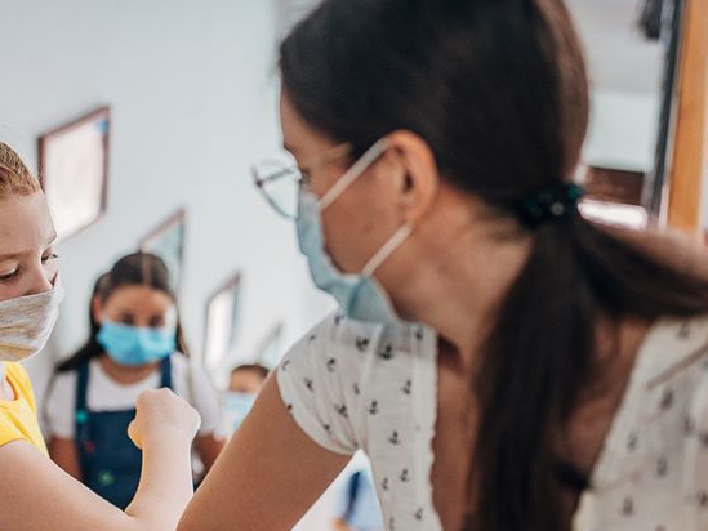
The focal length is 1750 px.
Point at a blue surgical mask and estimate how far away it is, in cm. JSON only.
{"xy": [321, 263], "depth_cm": 153.2}
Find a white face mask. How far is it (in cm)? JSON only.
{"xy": [5, 325], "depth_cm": 175.2}
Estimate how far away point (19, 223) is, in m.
1.751
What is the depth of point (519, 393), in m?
1.423
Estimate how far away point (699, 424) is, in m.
1.363
